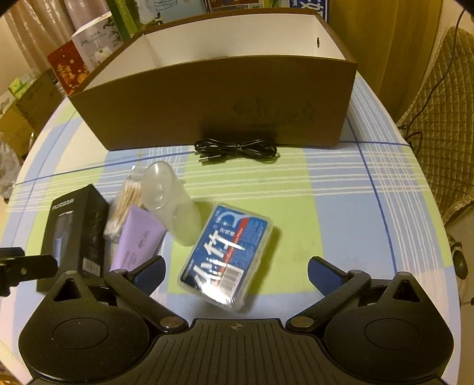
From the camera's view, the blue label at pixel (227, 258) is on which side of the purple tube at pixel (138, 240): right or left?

Right.

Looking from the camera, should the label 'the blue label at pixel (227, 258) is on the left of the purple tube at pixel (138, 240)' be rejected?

Yes.

